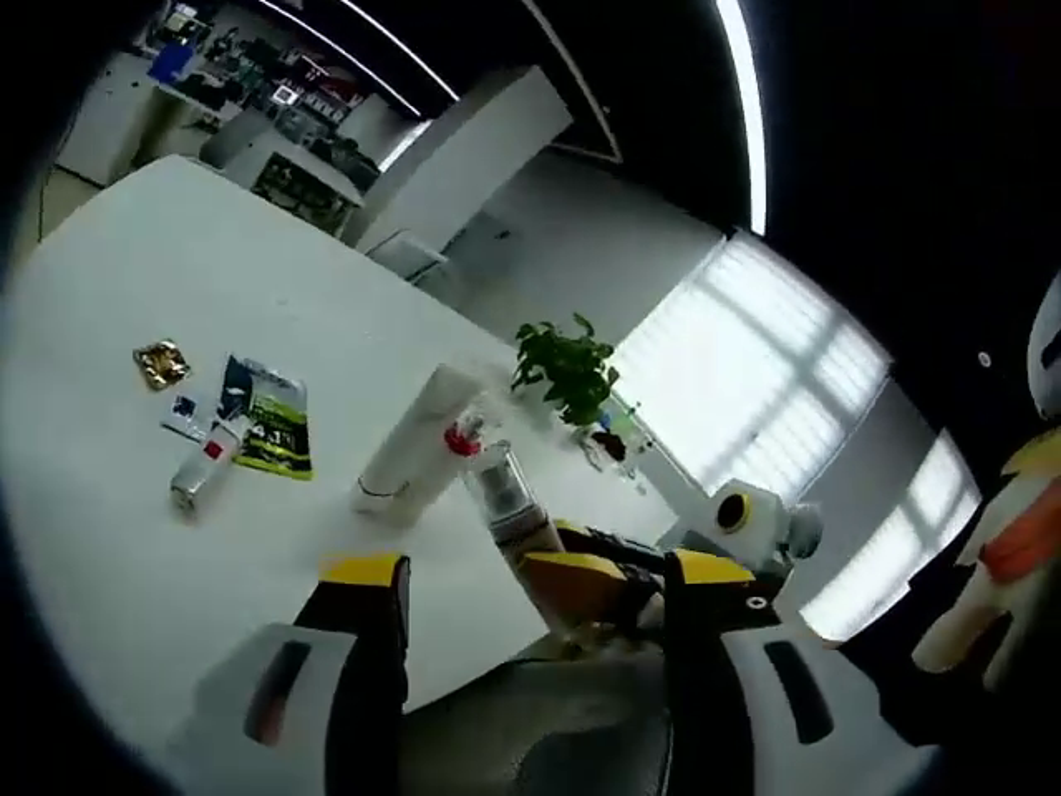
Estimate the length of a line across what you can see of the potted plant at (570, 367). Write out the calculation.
Physical size ≈ 36.8 cm
Opposite edges: (518, 339), (611, 389)
Size in pixels = √((611 - 518)² + (389 - 339)²) = 106 px
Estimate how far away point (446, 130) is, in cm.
224.6
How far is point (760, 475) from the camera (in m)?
2.033
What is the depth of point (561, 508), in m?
0.731
